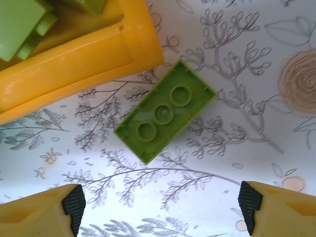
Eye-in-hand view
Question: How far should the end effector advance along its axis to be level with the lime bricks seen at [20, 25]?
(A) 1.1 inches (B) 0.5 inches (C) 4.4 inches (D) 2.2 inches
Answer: (A) 1.1 inches

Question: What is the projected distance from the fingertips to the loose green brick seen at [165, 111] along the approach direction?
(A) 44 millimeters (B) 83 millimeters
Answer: (A) 44 millimeters

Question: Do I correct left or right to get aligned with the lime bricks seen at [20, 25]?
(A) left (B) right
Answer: (A) left

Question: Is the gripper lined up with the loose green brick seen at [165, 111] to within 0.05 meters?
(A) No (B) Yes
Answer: (B) Yes

